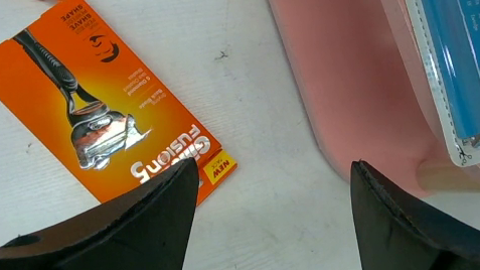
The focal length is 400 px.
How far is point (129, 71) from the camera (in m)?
0.326
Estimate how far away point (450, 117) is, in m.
0.194
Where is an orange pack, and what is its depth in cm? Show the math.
Location: (91, 101)
Endpoints: (60, 160), (151, 72)
Span in the image = √((151 - 60)² + (160 - 72)²) = 127 px
True span ≈ 9.8 cm
Distance from the camera = focal length × true span / span in the image = 400 × 9.8 / 127 = 30.9 cm
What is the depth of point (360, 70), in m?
0.377
